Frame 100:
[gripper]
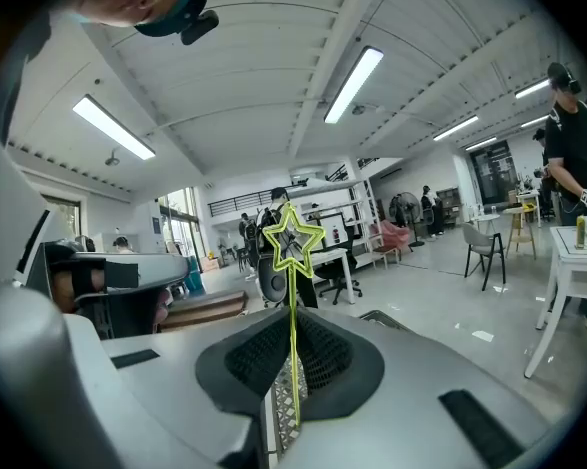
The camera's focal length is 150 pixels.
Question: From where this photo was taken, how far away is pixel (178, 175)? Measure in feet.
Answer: 8.0

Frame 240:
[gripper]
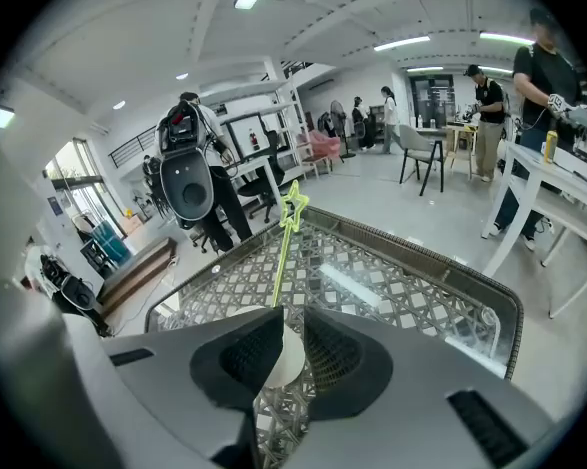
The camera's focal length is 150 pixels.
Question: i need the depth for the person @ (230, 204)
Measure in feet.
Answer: 3.9

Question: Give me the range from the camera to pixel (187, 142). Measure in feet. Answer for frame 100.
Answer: 5.9

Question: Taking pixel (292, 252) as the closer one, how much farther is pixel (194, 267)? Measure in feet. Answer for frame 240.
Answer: 3.8

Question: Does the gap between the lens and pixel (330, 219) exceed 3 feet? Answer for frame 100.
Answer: Yes.

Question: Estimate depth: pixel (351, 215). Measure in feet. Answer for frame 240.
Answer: 4.8

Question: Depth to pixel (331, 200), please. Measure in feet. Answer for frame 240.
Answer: 6.0

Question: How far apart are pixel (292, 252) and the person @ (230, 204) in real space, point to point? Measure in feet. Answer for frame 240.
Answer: 3.3

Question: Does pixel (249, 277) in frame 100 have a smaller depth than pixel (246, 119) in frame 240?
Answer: No.

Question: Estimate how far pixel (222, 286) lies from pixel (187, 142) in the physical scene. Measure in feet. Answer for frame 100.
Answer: 10.4

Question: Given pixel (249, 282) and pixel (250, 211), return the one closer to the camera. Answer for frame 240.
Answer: pixel (249, 282)

